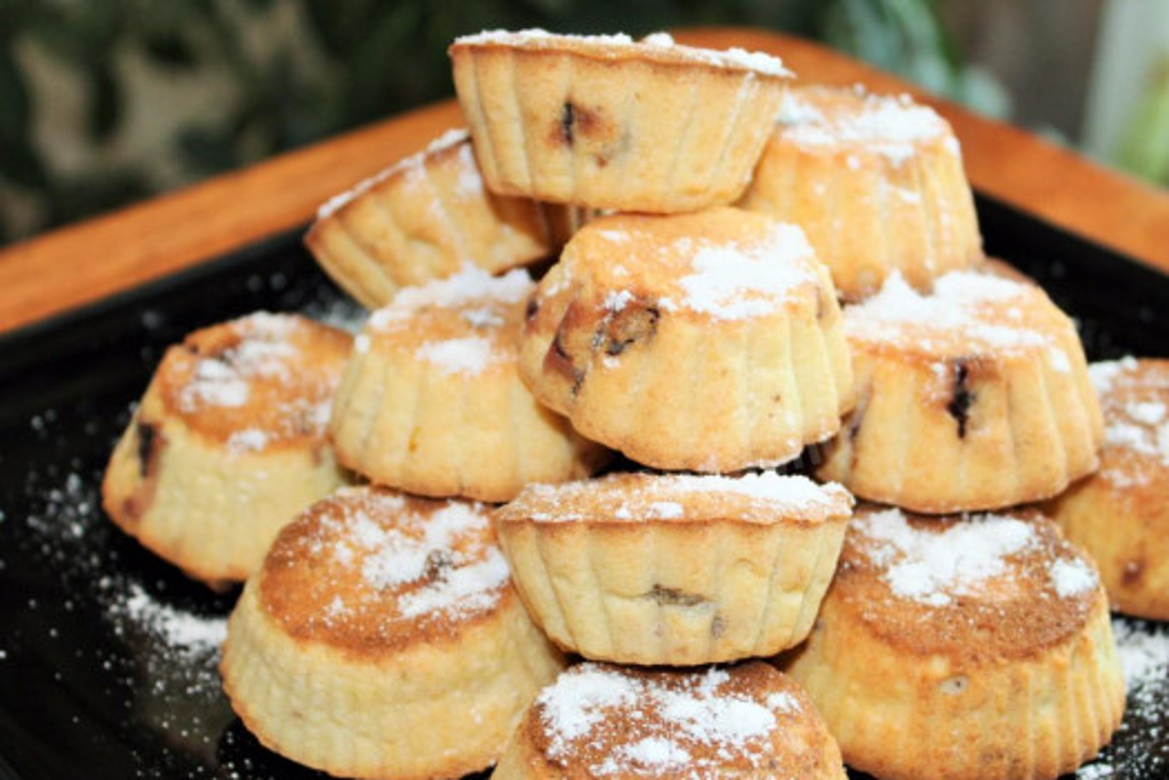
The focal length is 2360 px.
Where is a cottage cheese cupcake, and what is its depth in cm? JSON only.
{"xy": [674, 563], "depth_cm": 45.7}
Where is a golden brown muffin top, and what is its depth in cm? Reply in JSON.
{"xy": [678, 498], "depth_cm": 46.0}
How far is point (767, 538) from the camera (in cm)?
45.7
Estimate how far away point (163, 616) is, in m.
0.551
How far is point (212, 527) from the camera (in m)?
0.555
